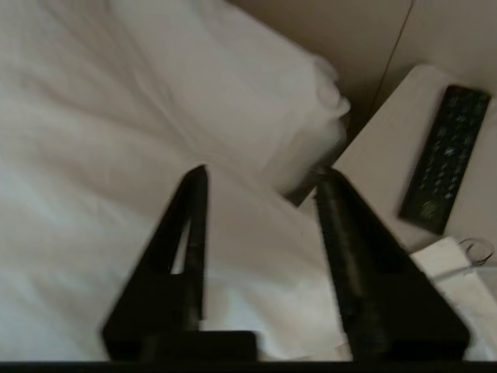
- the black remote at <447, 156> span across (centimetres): 5.3
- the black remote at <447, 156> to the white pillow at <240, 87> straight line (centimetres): 26.0
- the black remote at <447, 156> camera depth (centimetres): 39.7
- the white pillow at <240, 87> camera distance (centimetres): 38.1
